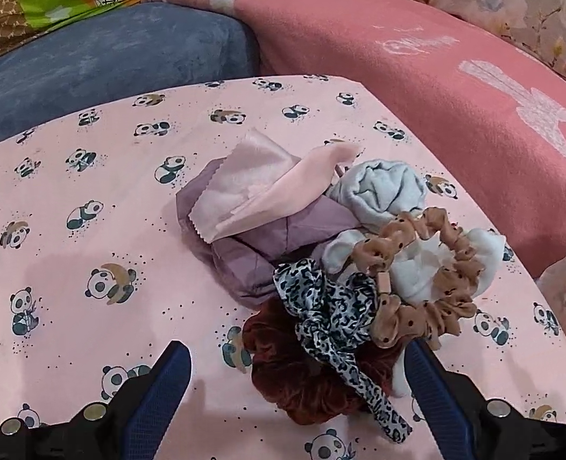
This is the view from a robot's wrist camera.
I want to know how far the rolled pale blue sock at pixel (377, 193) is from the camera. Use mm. It's 191 millimeters away.
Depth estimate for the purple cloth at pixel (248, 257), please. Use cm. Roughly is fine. I'd estimate 19 centimeters.
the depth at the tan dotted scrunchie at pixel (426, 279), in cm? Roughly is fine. Around 16 centimeters.
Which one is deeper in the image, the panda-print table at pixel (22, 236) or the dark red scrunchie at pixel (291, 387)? That's the panda-print table.
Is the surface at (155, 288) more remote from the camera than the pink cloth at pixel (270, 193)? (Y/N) Y
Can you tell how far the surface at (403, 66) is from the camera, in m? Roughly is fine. 0.40 meters.
